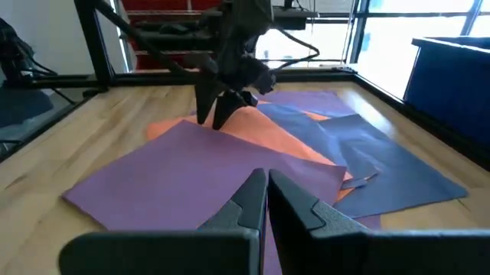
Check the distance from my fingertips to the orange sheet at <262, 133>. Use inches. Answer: Approximately 13.8 inches
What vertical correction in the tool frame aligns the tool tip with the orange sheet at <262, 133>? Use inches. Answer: 3.8 inches down
